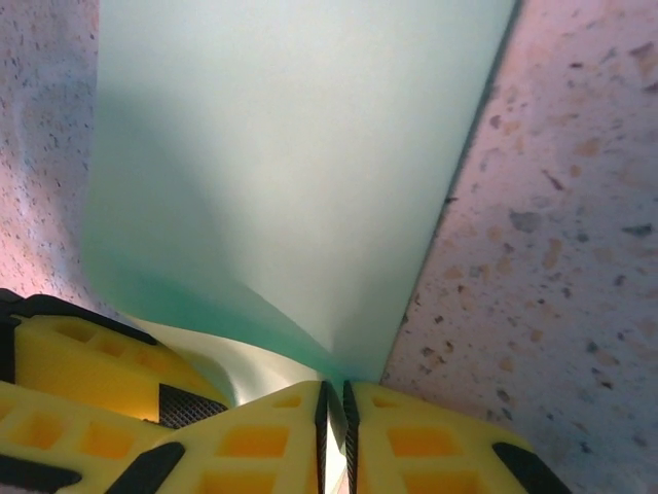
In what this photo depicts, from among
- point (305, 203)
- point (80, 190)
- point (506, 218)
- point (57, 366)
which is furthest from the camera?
point (80, 190)

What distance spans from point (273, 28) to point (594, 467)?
98 mm

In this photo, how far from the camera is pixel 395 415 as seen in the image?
7.1 centimetres

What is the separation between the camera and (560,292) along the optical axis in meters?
0.063

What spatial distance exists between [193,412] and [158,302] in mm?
36

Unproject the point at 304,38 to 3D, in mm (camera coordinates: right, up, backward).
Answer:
(-5, 40, -74)

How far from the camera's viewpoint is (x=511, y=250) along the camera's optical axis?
0.066 metres

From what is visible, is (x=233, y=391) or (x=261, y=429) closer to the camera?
(x=261, y=429)

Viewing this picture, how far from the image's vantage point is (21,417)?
77 millimetres

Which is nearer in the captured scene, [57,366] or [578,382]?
[578,382]

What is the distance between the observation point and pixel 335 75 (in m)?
0.073

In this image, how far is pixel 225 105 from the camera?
8.9 cm

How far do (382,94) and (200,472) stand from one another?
0.216ft

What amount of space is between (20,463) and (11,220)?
14.7 centimetres

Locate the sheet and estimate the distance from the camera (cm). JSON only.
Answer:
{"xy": [298, 134], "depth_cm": 8.1}

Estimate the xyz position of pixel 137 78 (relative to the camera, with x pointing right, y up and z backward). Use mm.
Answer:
(-50, 45, -103)

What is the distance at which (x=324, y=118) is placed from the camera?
0.077 metres

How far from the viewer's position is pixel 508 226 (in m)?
0.065
